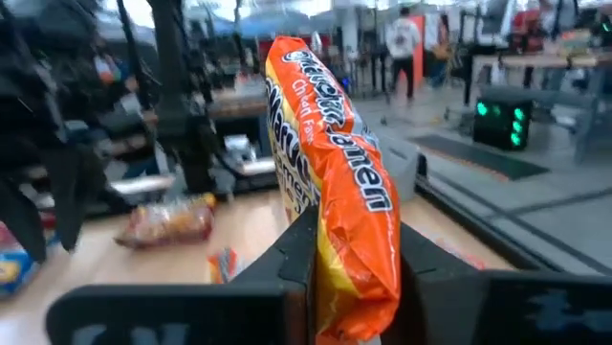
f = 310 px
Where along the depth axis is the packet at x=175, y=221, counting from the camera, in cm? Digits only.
44.5
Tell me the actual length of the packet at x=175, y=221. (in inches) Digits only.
5.0
